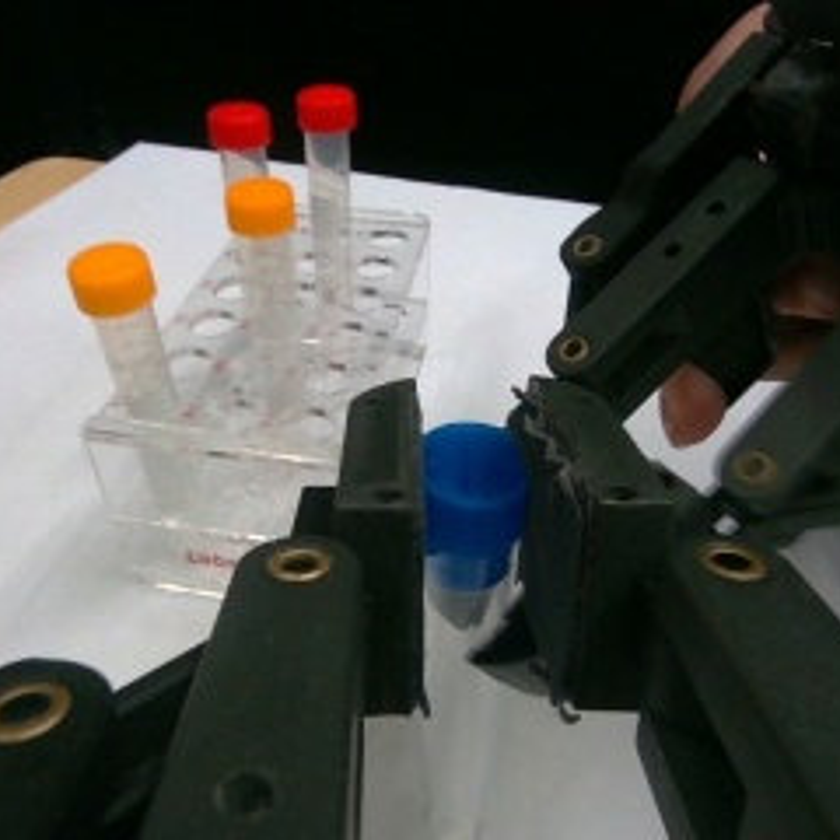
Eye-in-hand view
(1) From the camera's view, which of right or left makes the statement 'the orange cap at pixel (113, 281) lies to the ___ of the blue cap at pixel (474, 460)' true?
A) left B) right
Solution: A)
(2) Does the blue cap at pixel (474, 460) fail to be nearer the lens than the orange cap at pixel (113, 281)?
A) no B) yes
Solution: A)
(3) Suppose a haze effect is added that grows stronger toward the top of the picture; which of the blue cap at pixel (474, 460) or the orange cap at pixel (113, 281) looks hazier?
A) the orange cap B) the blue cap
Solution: A)
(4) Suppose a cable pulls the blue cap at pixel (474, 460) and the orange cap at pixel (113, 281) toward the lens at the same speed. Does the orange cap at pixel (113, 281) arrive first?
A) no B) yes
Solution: A)
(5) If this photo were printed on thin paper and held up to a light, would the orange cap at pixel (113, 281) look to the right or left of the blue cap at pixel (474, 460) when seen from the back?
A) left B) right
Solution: B)
